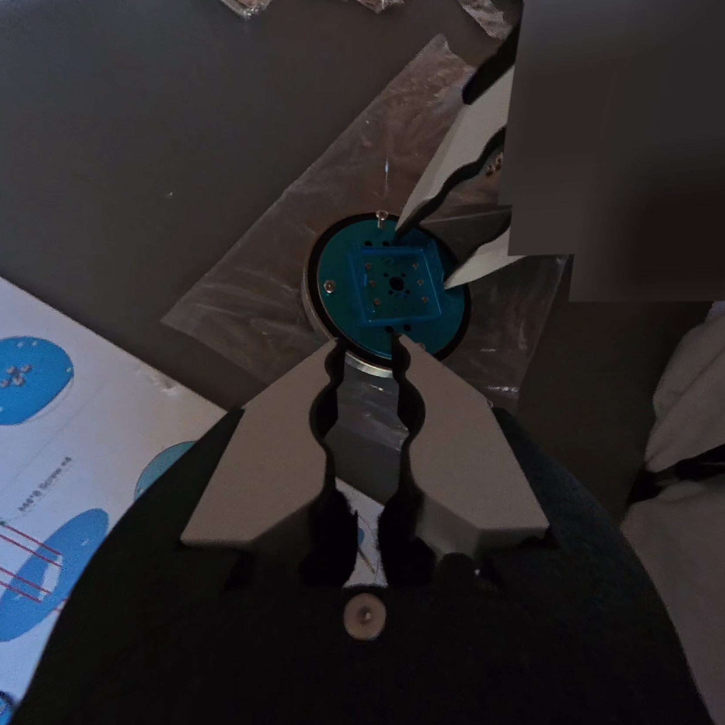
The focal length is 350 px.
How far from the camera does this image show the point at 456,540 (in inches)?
2.56

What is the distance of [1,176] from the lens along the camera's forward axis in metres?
0.166

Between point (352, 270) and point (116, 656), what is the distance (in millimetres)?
161

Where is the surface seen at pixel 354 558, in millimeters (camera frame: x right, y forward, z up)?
(-3, 152, -87)

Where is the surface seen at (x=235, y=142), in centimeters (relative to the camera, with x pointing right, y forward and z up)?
(-7.1, 20.6, 12.5)

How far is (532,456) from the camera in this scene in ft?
0.258

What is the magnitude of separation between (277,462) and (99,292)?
0.455ft

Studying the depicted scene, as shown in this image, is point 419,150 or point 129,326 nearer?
point 129,326

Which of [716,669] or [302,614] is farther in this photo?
[716,669]

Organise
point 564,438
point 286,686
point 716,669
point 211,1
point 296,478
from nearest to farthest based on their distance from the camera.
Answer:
1. point 286,686
2. point 296,478
3. point 716,669
4. point 564,438
5. point 211,1

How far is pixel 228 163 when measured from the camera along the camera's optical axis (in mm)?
201

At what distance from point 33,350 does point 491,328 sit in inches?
8.79

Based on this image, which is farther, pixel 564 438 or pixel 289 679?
pixel 564 438

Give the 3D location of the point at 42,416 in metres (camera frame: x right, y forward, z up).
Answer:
(-0.124, 0.140, -0.021)

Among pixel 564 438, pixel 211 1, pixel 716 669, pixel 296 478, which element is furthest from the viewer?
pixel 211 1

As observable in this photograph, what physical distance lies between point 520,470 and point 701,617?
16.7 centimetres

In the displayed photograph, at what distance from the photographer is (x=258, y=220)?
0.637 feet

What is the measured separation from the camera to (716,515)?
0.167 metres

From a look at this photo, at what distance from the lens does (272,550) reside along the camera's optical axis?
0.207 ft

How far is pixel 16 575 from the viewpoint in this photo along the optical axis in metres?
0.123

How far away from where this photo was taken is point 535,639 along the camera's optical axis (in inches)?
1.80

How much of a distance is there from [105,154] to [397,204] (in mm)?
156
